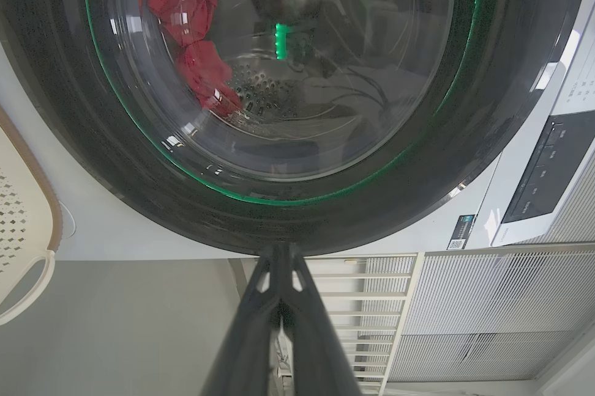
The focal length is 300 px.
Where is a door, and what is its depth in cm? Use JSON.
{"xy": [73, 131], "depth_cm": 30.7}
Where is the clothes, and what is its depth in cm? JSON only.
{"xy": [201, 63], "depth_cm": 35.5}
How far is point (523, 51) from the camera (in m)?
0.24
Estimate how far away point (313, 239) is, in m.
0.37
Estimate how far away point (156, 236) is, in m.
0.43
